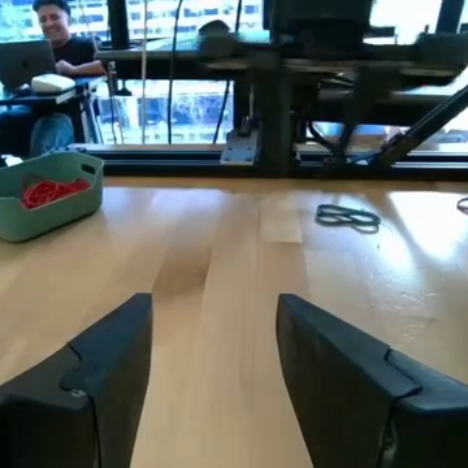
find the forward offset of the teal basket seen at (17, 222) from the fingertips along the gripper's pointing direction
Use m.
0.331 m
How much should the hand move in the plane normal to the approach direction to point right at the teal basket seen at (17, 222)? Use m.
0.184 m left, then 0.082 m down
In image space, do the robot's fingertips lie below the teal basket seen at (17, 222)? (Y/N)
Y
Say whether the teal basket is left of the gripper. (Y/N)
Y
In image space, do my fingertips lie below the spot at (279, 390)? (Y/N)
N
